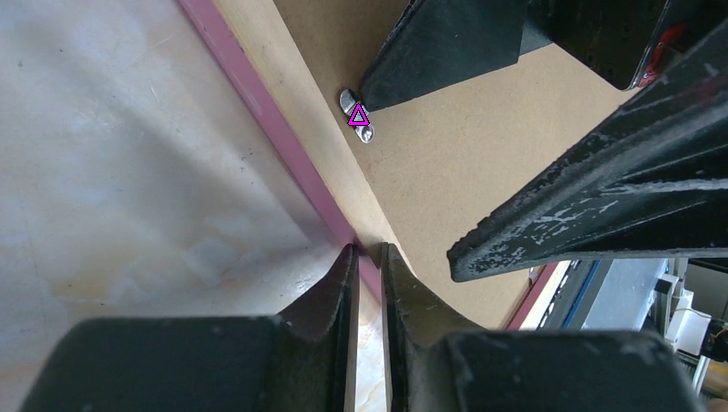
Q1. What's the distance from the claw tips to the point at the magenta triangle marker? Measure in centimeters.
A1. 5.5

